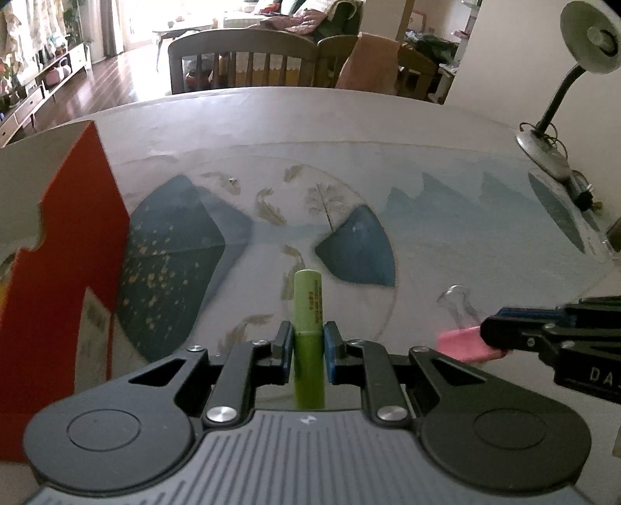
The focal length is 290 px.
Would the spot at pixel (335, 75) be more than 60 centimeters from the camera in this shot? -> yes
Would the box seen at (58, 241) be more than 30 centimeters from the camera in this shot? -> no
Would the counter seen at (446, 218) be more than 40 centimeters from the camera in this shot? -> no
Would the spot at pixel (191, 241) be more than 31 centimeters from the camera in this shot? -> no
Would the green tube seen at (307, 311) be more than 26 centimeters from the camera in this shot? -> no
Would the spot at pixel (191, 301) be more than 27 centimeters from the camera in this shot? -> no
